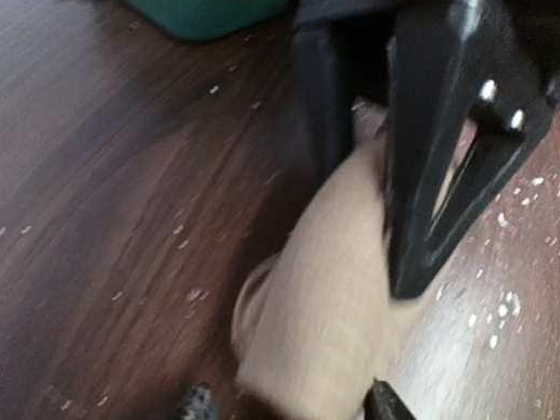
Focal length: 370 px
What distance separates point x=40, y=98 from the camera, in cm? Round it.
18
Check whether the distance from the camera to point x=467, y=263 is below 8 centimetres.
No
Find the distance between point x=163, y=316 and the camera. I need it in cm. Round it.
12
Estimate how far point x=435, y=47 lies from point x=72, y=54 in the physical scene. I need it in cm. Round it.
23
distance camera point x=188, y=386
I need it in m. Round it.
0.11
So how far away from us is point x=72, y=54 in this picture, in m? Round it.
0.20
